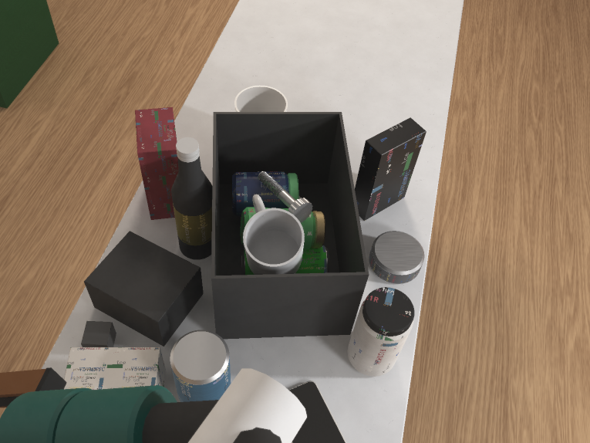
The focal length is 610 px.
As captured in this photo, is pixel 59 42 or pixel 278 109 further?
pixel 59 42

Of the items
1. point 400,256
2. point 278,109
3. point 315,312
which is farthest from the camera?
point 278,109

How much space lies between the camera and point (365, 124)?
1186 millimetres

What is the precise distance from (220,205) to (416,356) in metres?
0.868

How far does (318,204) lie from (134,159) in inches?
44.73

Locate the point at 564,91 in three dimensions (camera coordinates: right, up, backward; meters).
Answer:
(1.053, 0.508, -2.380)

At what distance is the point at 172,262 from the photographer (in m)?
0.876

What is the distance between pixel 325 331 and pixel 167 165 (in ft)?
1.126

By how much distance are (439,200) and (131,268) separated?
1347 mm

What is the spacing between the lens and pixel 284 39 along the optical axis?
1329 mm

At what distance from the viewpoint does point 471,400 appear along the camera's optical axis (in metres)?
1.594

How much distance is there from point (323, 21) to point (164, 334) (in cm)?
83.9

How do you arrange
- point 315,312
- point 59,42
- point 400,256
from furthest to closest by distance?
point 59,42 → point 400,256 → point 315,312

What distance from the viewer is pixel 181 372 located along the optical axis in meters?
0.743

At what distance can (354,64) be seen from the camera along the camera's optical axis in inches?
50.95

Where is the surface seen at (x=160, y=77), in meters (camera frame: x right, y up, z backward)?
(-0.504, 0.537, -2.270)

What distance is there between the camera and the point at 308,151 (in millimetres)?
1015

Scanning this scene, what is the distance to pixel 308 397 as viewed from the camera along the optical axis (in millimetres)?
840

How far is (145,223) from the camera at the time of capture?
1009 millimetres

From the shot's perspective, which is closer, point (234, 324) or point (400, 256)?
point (234, 324)

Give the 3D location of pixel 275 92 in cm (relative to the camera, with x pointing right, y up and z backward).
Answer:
(-3.4, 22.7, -106.8)

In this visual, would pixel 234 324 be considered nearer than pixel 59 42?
Yes

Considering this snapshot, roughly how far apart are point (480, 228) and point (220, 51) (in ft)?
3.496
